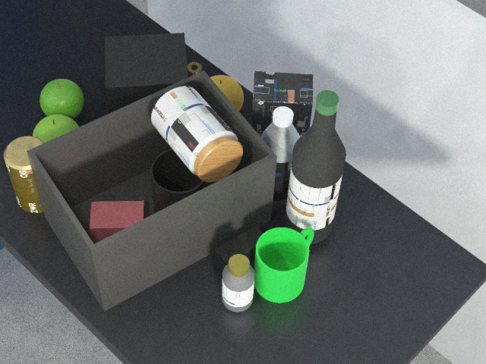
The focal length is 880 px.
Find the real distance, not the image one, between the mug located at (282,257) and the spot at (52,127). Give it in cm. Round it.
42
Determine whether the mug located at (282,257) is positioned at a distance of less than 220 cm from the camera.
Yes.
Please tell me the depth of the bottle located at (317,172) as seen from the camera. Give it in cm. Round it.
124
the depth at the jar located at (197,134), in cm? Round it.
126
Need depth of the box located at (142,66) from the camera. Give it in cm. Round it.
148
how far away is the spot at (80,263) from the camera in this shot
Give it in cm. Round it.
130
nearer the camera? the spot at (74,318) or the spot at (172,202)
spot at (172,202)
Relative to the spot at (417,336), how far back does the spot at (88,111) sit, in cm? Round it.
24
